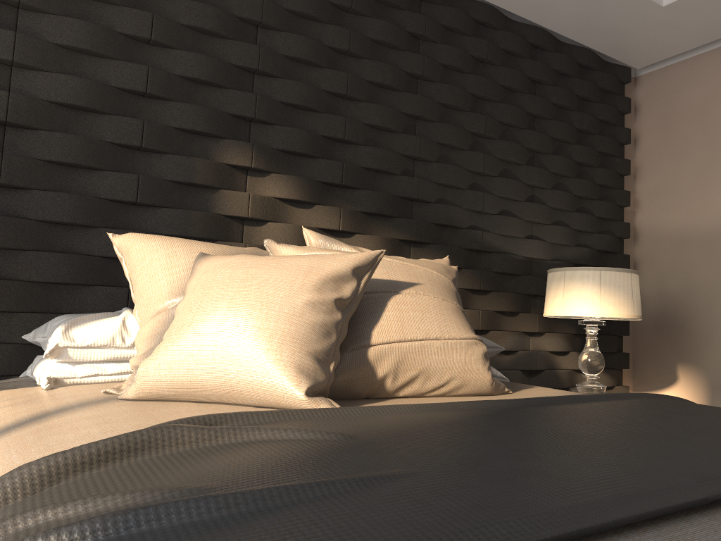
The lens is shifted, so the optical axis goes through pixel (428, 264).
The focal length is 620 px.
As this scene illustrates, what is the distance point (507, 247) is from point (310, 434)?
8.02 ft

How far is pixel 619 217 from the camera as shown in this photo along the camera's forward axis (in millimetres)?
3827

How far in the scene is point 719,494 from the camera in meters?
0.77

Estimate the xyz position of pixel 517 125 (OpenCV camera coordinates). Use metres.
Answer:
(0.48, -0.74, 3.32)

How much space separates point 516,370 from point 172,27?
7.22 ft

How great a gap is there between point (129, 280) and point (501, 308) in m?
1.88

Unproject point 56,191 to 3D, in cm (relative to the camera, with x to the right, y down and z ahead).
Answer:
(-124, -24, 206)

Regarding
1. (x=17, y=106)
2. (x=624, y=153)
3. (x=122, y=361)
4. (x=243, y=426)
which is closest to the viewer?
(x=243, y=426)

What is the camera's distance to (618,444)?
0.98 meters

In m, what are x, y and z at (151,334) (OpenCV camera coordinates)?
(-0.70, 0.18, 1.57)

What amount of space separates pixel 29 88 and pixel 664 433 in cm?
215

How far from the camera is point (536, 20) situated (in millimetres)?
3406

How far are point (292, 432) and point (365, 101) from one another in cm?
211

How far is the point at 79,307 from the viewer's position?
2078 mm

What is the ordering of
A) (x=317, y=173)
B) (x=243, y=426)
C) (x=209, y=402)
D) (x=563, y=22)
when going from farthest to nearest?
(x=563, y=22) → (x=317, y=173) → (x=209, y=402) → (x=243, y=426)

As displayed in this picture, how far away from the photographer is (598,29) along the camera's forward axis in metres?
3.47

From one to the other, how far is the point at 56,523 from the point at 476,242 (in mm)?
2568

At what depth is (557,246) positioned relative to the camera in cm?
349

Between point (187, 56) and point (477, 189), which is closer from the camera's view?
point (187, 56)

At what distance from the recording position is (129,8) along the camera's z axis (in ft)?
7.25

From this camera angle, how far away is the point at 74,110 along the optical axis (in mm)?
2108

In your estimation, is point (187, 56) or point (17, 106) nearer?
point (17, 106)

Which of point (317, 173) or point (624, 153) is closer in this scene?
point (317, 173)
